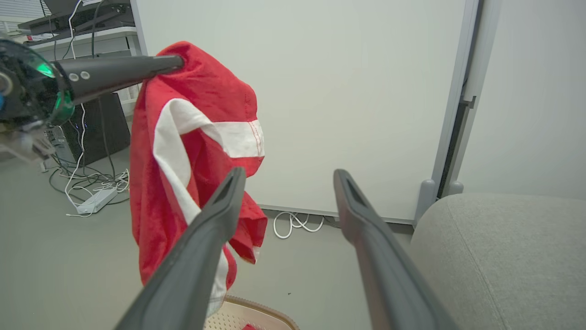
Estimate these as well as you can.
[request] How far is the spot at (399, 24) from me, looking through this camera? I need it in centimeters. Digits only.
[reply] 55.4
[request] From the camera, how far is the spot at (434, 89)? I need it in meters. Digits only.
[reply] 0.593
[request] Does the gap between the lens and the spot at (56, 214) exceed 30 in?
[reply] Yes.
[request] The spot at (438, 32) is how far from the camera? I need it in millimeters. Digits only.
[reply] 540
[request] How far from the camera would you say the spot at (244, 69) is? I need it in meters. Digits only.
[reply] 0.699
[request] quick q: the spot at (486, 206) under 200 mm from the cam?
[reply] No.
